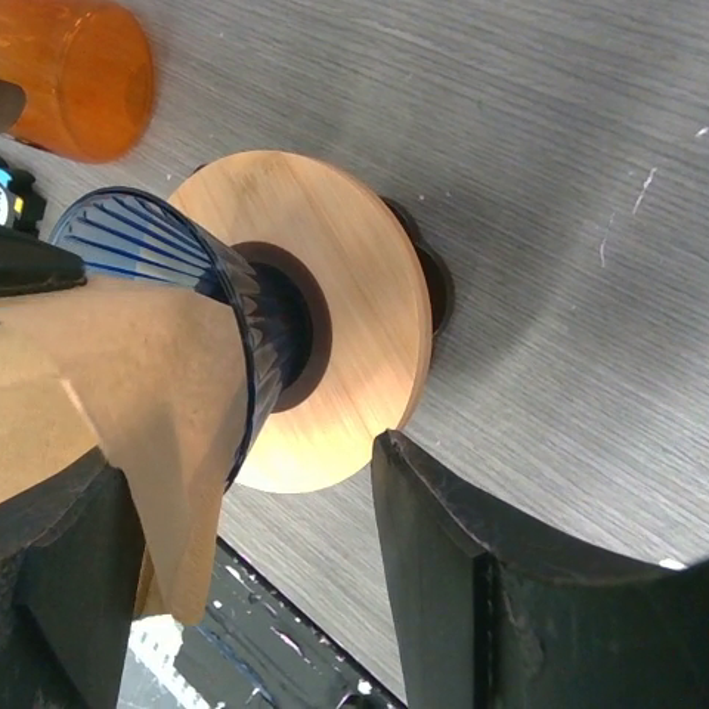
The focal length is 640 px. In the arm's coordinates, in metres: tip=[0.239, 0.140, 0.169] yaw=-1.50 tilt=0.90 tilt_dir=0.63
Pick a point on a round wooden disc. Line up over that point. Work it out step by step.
Round wooden disc: pixel (271, 198)
Where the gripper would land: (374, 394)
Error right in the picture ≈ -0.038 m
Error up in the picture ≈ 0.062 m
Picture right, in the arm's axes = (cos(yaw), sin(yaw)) = (cos(-1.50), sin(-1.50)) = (0.071, -0.997)
Picture up, in the arm's axes = (-sin(yaw), cos(yaw)) = (0.997, 0.071)
Move = error right × picture right + error up × picture up = -0.038 × (0.071, -0.997) + 0.062 × (0.997, 0.071) = (0.059, 0.042) m
Goal = tip + move = (0.239, 0.140) + (0.059, 0.042) = (0.298, 0.182) m
Distance to move = √(0.059² + 0.042²) = 0.072 m
Lined up before moving (within 0.02 m)? 0.072 ≥ 0.02, so no
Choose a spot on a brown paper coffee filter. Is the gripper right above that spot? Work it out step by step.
Brown paper coffee filter: pixel (105, 365)
Where the gripper would land: (374, 394)
Error right in the picture ≈ -0.015 m
Error up in the picture ≈ 0.020 m
Picture right, in the arm's axes = (cos(yaw), sin(yaw)) = (cos(-1.50), sin(-1.50)) = (0.071, -0.997)
Picture up, in the arm's axes = (-sin(yaw), cos(yaw)) = (0.997, 0.071)
Move = error right × picture right + error up × picture up = -0.015 × (0.071, -0.997) + 0.020 × (0.997, 0.071) = (0.019, 0.016) m
Goal = tip + move = (0.239, 0.140) + (0.019, 0.016) = (0.258, 0.156) m
Distance to move = √(0.019² + 0.016²) = 0.025 m
Lined up (within 0.02 m)? 0.025 ≥ 0.02, so no
